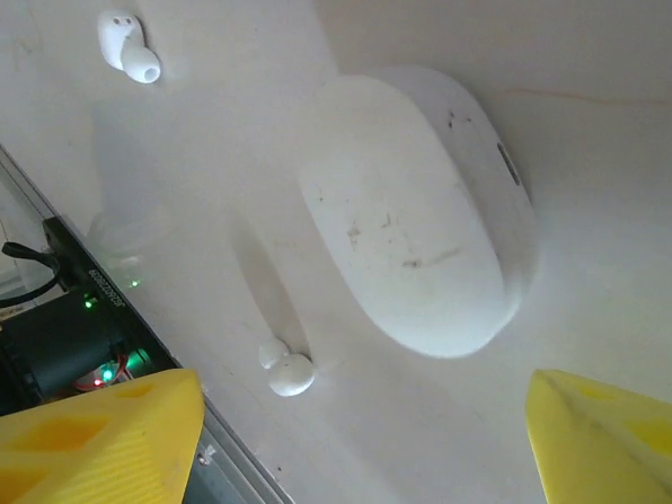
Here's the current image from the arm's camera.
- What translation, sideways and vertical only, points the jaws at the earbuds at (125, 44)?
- left by 87 millimeters, then up by 62 millimeters
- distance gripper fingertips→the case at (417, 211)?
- 42 millimeters
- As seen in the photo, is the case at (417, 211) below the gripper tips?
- no
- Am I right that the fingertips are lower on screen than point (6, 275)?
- yes
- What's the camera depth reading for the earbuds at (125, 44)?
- 160 millimeters
